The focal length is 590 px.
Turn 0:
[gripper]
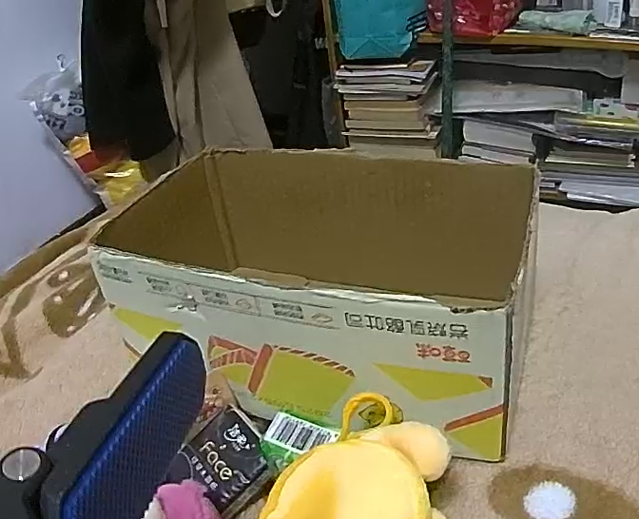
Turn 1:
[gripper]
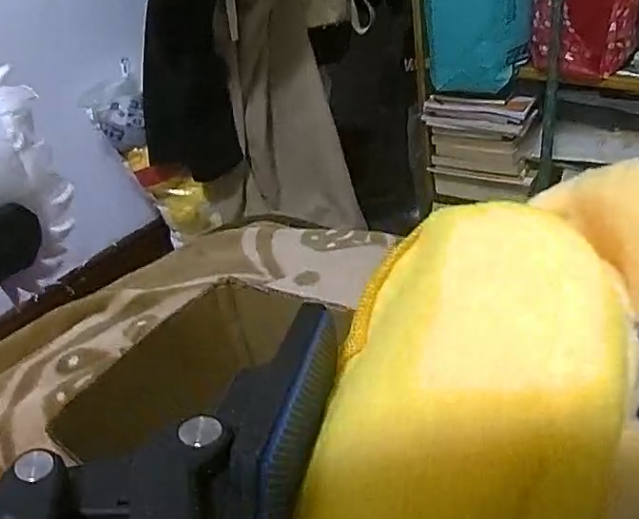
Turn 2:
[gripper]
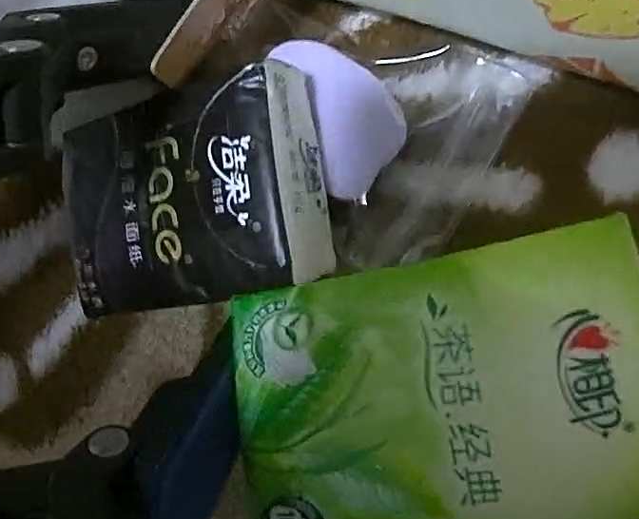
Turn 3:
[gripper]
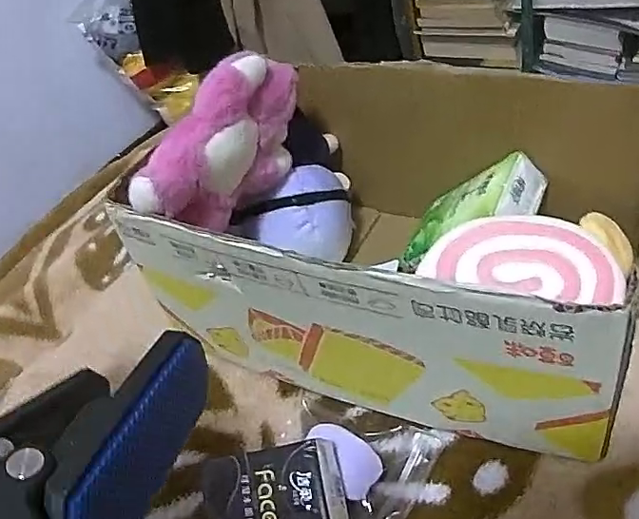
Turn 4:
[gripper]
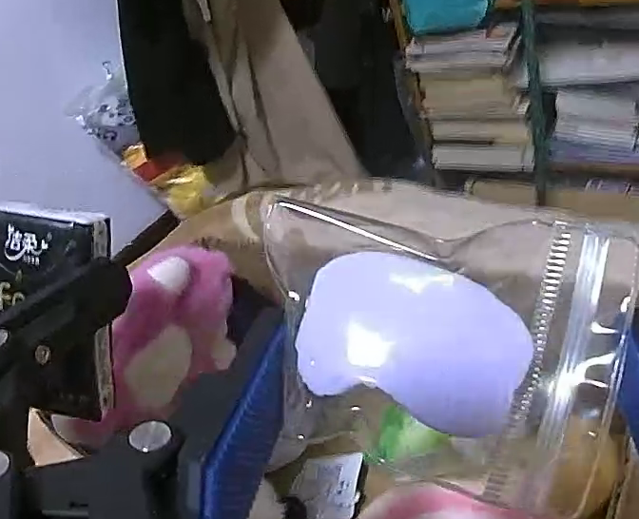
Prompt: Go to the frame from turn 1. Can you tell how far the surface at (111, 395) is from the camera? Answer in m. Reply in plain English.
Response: Around 0.279 metres.

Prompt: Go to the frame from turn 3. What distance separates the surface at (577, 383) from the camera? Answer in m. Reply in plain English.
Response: Around 0.192 metres.

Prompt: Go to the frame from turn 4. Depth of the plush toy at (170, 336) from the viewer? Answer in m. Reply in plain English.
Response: Roughly 0.260 metres from the viewpoint.

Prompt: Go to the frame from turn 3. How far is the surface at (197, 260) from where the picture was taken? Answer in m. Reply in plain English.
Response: The depth is 0.252 metres.

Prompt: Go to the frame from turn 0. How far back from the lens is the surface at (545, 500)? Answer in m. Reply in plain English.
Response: 0.277 metres or so.

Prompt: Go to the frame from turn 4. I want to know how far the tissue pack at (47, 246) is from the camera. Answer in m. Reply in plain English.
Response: It's about 0.167 metres away.

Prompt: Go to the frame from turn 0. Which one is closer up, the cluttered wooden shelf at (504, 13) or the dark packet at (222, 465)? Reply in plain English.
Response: The dark packet, it seems.

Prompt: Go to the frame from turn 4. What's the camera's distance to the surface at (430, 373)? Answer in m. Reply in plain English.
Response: It's roughly 0.102 metres from the lens.

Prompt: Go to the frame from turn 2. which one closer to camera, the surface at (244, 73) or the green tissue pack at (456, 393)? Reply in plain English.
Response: The green tissue pack at (456, 393).

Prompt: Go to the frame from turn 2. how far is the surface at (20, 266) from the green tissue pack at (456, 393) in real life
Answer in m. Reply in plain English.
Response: Close to 0.131 metres.

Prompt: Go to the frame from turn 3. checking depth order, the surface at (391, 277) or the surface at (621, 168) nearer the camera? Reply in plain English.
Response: The closer one is the surface at (391, 277).

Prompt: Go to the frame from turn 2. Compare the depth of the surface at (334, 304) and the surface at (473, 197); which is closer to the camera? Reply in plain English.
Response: The surface at (334, 304).

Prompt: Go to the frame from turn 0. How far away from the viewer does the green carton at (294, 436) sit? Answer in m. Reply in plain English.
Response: 0.274 metres, roughly.

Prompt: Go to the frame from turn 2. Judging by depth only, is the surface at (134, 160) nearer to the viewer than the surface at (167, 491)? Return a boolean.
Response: False

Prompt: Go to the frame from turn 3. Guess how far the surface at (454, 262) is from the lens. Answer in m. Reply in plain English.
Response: About 0.214 metres.

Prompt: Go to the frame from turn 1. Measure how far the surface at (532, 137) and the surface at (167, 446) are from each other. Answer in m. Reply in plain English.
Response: 0.996 metres

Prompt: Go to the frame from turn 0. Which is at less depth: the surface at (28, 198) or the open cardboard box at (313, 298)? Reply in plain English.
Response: Going with the open cardboard box at (313, 298).

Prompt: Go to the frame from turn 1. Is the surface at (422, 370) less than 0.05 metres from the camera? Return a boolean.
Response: False

